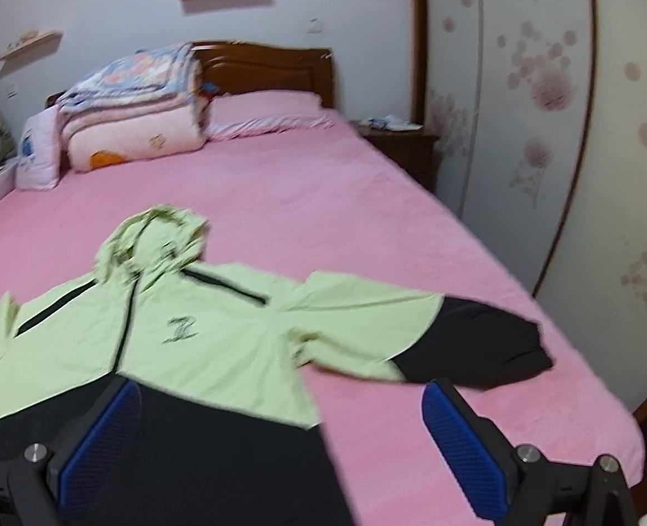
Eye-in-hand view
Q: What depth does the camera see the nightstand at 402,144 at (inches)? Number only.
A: 68.7
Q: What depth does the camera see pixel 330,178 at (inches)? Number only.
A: 39.5
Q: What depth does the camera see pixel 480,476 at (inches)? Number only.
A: 2.7
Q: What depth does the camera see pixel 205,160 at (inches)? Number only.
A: 47.4
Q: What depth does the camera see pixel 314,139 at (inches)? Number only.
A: 54.8
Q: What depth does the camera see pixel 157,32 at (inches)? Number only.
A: 57.2
